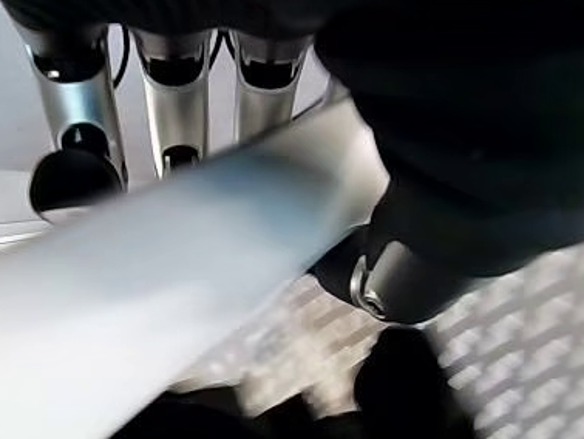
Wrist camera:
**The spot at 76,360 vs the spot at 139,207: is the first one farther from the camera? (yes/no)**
No.

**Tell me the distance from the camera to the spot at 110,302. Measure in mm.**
The depth is 88 millimetres.

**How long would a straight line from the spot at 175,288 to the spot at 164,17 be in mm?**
About 50 millimetres, straight-line.

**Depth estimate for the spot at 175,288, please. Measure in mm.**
About 98 millimetres.

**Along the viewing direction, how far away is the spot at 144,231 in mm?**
99 millimetres from the camera.

